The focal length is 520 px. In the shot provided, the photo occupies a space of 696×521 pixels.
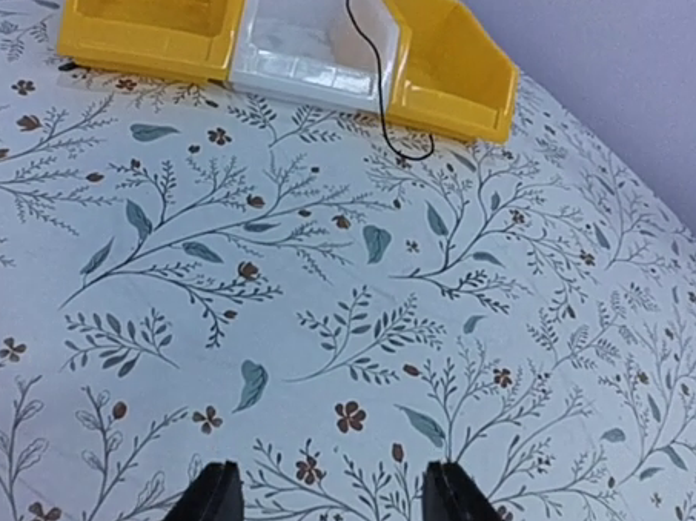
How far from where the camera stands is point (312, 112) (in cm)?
39.3

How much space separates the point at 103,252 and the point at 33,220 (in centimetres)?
4.4

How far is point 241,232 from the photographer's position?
29.2cm

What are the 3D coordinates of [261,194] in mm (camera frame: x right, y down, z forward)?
(-53, -40, 316)

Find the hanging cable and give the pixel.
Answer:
[380, 91]

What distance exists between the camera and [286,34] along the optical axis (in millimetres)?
458

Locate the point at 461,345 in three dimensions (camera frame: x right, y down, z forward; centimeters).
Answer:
(6.7, 5.0, 30.2)

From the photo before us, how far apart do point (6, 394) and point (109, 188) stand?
13.3 cm

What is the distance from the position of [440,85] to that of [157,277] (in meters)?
0.370

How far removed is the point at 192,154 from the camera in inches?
12.39

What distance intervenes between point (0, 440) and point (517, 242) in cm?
35.8

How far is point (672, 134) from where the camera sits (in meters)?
0.576

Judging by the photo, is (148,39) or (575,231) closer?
(148,39)

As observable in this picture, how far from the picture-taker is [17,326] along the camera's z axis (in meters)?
0.203

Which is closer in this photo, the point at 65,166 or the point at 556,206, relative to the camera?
the point at 65,166

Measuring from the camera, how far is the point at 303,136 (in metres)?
0.371

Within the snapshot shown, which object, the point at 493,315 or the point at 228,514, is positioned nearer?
the point at 228,514

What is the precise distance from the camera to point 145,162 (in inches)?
11.62
